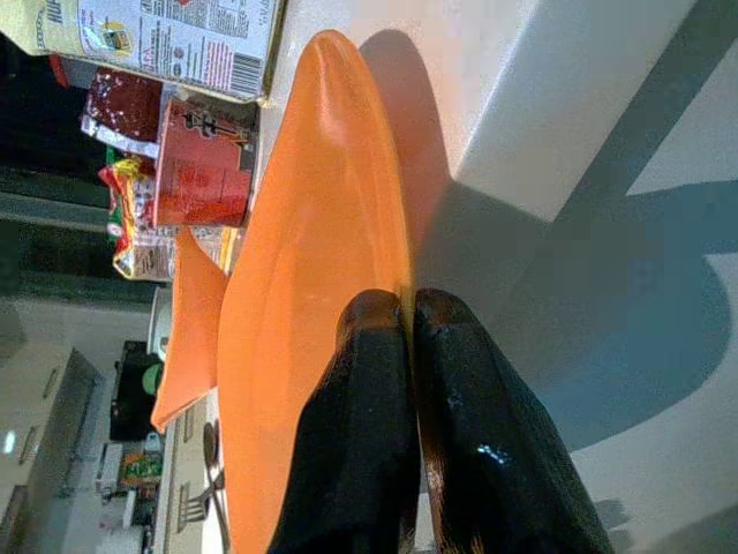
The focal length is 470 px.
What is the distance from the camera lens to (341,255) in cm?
17.0

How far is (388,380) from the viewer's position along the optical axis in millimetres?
65

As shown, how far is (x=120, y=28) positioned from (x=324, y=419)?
408 mm

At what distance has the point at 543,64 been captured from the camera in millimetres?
94

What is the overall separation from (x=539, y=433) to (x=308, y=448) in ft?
0.102

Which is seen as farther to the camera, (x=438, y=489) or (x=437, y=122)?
(x=437, y=122)

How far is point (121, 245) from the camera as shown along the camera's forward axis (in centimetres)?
62.3

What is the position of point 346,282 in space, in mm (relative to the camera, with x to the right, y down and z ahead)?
(-8, 3, 164)

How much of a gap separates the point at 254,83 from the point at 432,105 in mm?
325

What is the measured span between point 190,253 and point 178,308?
0.178 feet

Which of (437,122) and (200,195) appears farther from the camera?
(200,195)

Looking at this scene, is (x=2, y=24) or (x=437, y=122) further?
(x=2, y=24)

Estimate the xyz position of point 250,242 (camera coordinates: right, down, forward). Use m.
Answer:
(-0.071, -0.018, 0.279)

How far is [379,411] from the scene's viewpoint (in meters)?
0.061

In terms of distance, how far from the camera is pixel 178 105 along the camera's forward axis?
418 mm

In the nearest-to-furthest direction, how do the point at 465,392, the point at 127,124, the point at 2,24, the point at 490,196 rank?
1. the point at 465,392
2. the point at 490,196
3. the point at 2,24
4. the point at 127,124

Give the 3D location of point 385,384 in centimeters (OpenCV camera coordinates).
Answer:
(0.2, 1.6, 6.5)

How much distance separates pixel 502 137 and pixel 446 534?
0.078m

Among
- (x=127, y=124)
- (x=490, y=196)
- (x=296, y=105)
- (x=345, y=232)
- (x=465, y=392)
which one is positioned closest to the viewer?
(x=465, y=392)

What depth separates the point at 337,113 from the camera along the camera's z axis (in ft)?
0.568

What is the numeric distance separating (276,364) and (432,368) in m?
0.178

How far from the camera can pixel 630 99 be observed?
0.340 feet

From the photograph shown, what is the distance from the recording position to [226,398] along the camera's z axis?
298mm
